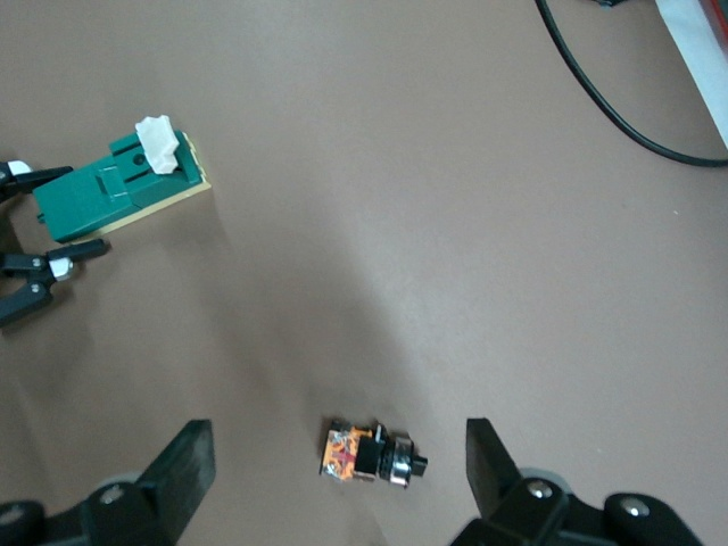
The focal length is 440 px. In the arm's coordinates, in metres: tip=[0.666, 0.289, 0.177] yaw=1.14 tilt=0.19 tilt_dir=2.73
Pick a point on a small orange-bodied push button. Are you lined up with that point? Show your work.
Small orange-bodied push button: pixel (371, 453)
Going straight down, the gripper lands at: (352, 366)
Gap right in the picture: about 0.013 m
Gap up in the picture: about -0.060 m
Picture right, in the arm's axes = (cos(yaw), sin(yaw)) = (cos(1.14), sin(1.14)) = (0.418, 0.909)
Picture up, in the arm's axes = (-sin(yaw), cos(yaw)) = (-0.909, 0.418)
Move = gap right * picture right + gap up * picture up = 0.013 * (0.418, 0.909) + (-0.060) * (-0.909, 0.418) = (0.060, -0.013) m
Target = tip + move = (0.666, 0.289) + (0.060, -0.013) = (0.726, 0.276) m
Length of the move = sqrt(0.060^2 + (-0.013)^2) = 0.061 m
Lined up (within 0.02 m)? 0.061 >= 0.02, so no
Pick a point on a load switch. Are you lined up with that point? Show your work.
Load switch: pixel (113, 189)
Going straight down, the gripper lands at: (352, 366)
Gap right in the picture: about -0.178 m
Gap up in the picture: about 0.137 m
Picture right, in the arm's axes = (cos(yaw), sin(yaw)) = (cos(1.14), sin(1.14)) = (0.418, 0.909)
Picture up, in the arm's axes = (-sin(yaw), cos(yaw)) = (-0.909, 0.418)
Move = gap right * picture right + gap up * picture up = -0.178 * (0.418, 0.909) + 0.137 * (-0.909, 0.418) = (-0.199, -0.105) m
Target = tip + move = (0.666, 0.289) + (-0.199, -0.105) = (0.467, 0.184) m
Length of the move = sqrt((-0.199)^2 + (-0.105)^2) = 0.225 m
Lined up (within 0.02 m)? 0.225 >= 0.02, so no
